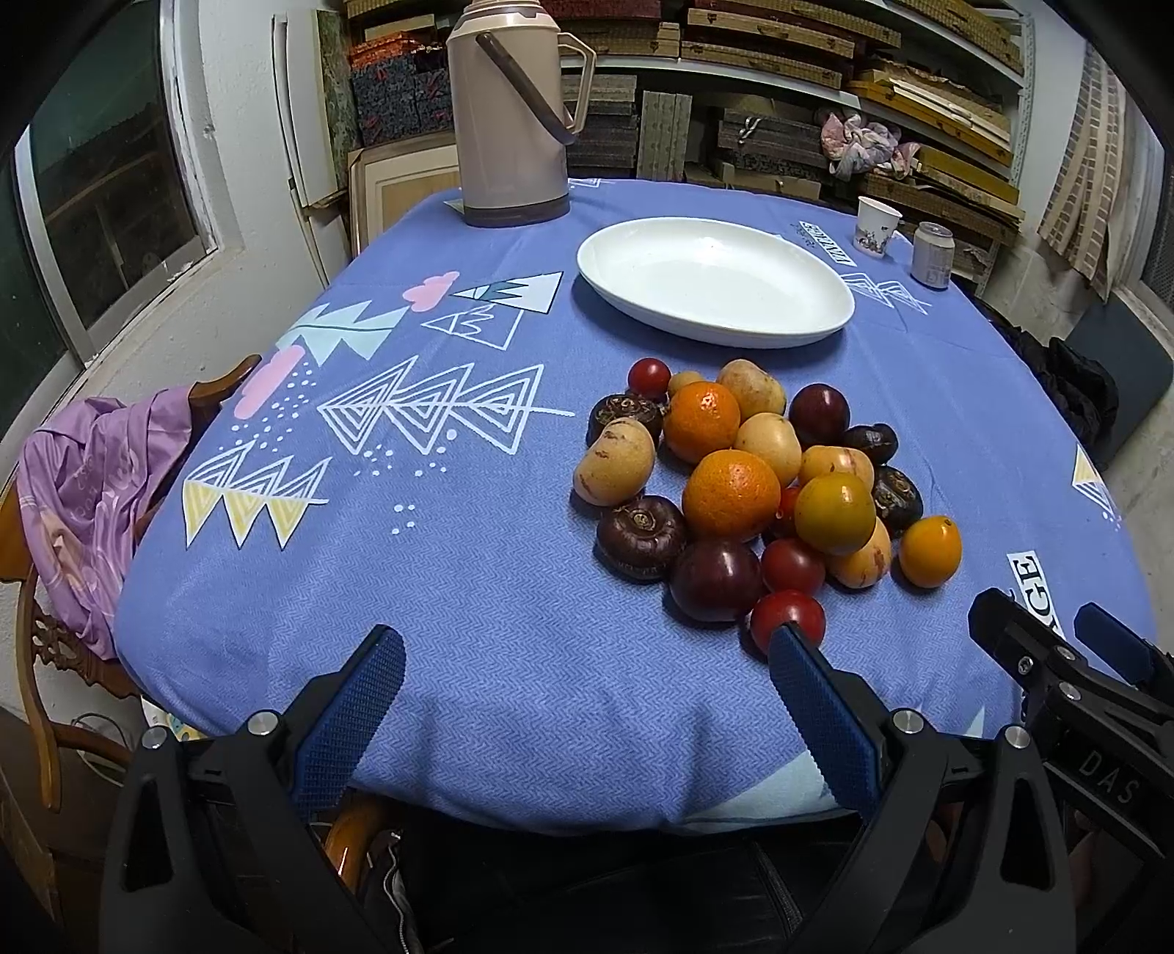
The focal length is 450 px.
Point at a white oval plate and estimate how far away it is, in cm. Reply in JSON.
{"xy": [703, 279], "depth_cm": 39.4}
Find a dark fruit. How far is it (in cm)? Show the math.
Position in the image: (642, 534)
Endpoints: (596, 538), (686, 538)
Apparent size = 686 - 596 = 90 px
True size ≈ 4.1 cm
Distance from the camera = focal length × true size / apparent size = 450 × 4.1 / 90 = 20.5 cm
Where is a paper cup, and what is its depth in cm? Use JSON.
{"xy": [878, 220], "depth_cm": 46.6}
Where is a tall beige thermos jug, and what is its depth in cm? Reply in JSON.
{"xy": [515, 130], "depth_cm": 42.4}
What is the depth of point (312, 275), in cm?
123.7
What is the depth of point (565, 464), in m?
0.257
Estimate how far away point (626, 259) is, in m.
0.412
